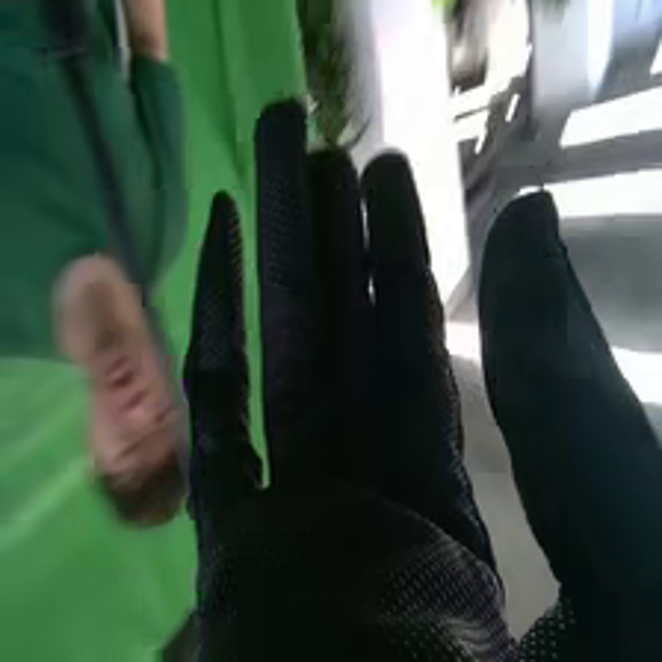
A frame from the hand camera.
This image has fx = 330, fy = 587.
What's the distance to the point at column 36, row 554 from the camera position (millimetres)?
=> 1105 millimetres
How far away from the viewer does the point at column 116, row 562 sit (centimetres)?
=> 127.2 centimetres
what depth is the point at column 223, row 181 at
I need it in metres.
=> 1.149 metres
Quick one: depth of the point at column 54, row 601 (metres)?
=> 1.141 metres
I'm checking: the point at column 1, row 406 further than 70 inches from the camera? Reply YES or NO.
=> NO
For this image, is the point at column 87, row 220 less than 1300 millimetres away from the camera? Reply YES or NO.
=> YES
